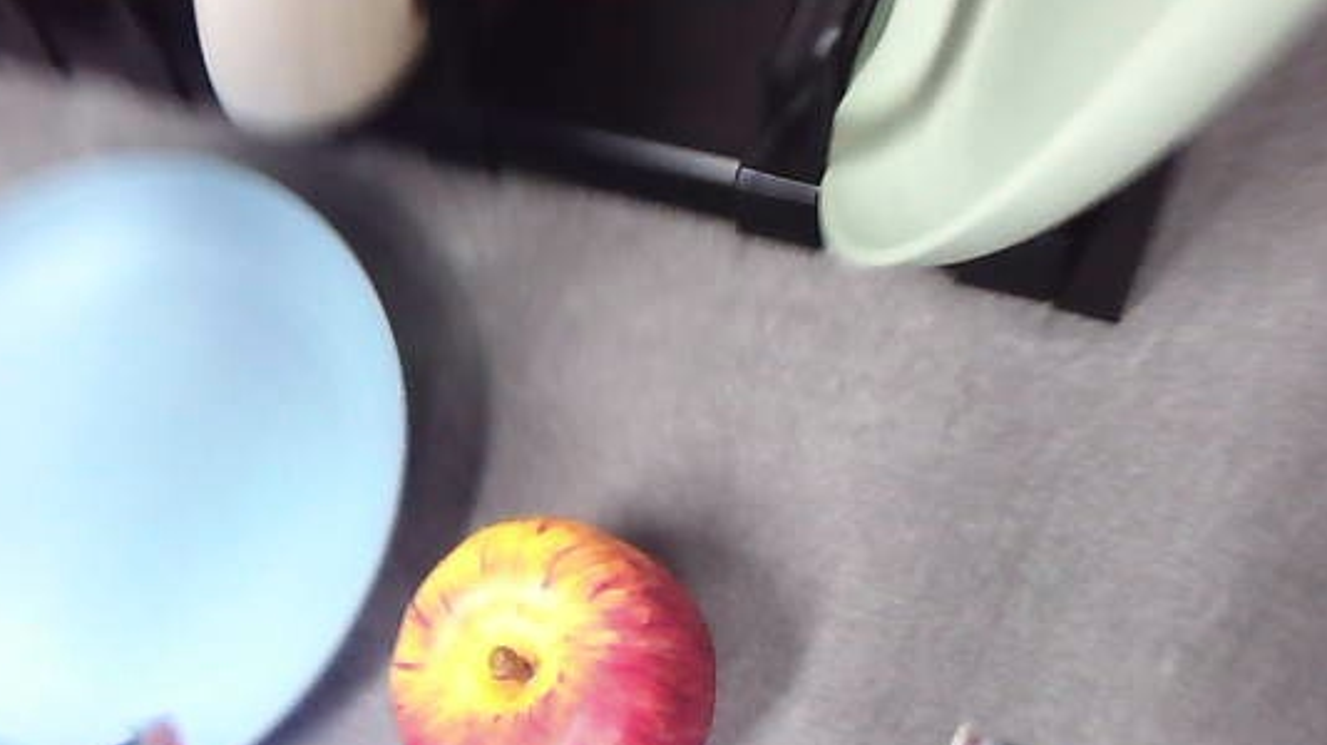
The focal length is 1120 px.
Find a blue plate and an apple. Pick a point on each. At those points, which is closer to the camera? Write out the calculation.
Blue plate: at (85, 473), depth: about 34.2 cm
Apple: at (550, 679), depth: about 22.6 cm
Compare the depths: 22.6 < 34.2
Closer: apple
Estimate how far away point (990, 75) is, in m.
0.275
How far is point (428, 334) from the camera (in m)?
0.327
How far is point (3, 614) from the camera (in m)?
0.334
